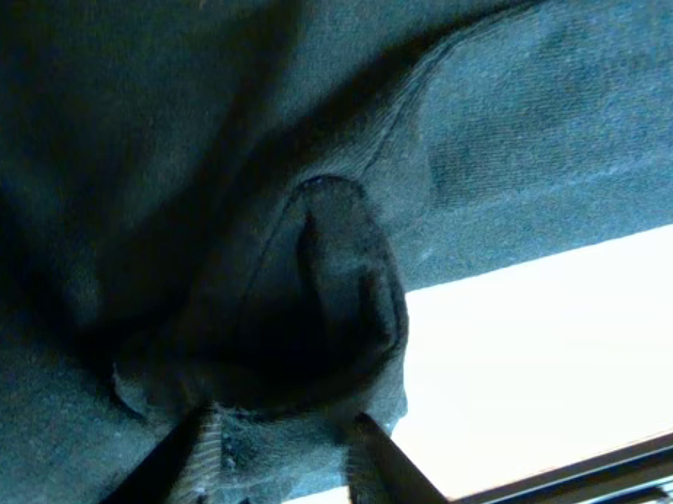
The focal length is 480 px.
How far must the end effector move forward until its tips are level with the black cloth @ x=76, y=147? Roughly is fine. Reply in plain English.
2 centimetres along the approach axis.
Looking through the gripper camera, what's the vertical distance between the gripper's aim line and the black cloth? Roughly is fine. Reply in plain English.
Target offset 5 centimetres up.
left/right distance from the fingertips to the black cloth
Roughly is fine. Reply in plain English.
About 4 centimetres to the left, I think.
